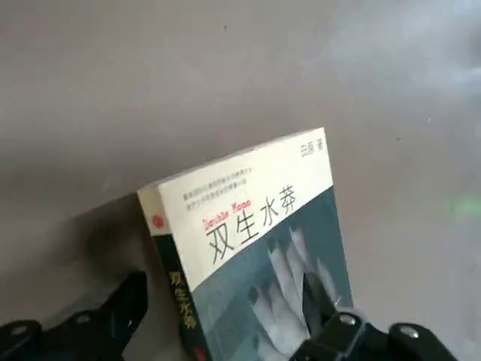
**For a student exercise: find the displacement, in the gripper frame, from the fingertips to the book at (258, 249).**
right 18 mm, up 11 mm and forward 17 mm

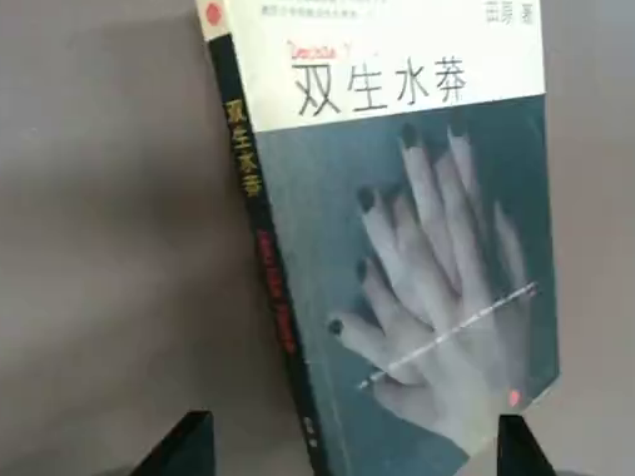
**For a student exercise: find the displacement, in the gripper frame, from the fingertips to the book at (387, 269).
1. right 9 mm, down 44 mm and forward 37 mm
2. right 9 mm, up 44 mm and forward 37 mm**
2

